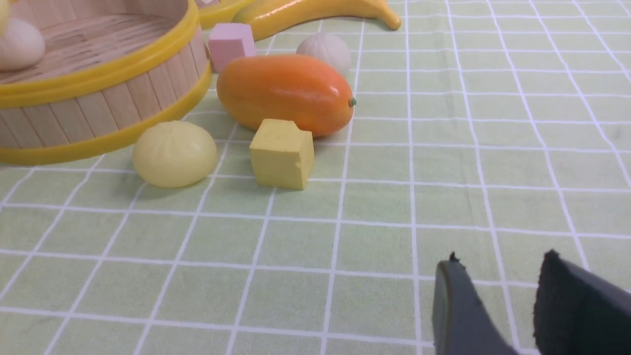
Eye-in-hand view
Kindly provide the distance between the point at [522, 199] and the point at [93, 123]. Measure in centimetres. 31 cm
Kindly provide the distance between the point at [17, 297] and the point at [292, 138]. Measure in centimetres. 19 cm
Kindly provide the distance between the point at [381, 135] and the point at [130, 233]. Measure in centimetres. 19 cm
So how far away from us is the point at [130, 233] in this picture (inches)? 12 in
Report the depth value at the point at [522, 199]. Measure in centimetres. 29 cm
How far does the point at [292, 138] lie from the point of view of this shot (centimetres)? 30 cm
